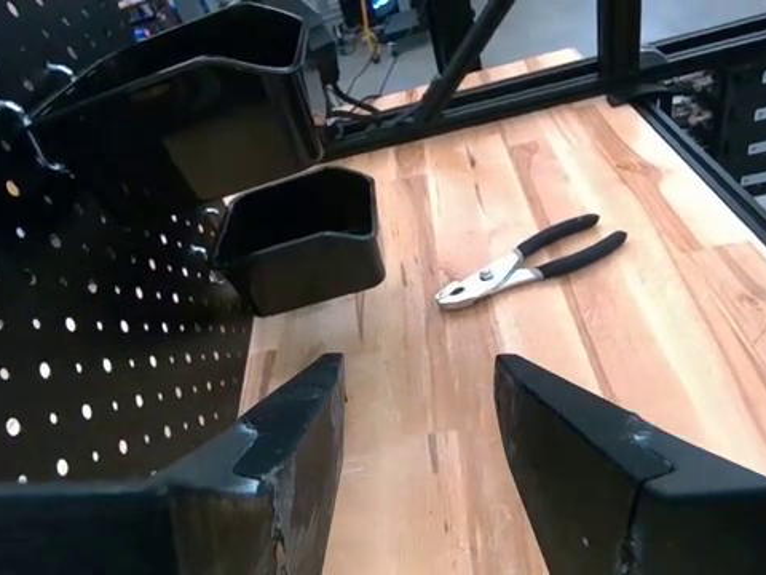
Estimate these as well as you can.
Operator question: is the pliers seen at (503, 273) to the gripper's left in this view?

No.

How do I reposition the tool tip sideways and up or down so it's aimed at the black bin seen at (179, 122)?

9.1 centimetres left / 4.9 centimetres up.

How far ahead of the fingertips is the pliers seen at (503, 273), measured along the gripper's pointing direction?

27.9 centimetres.

Which way should the end effector shift to line up with the peg board seen at (56, 325), left or right?

Left.

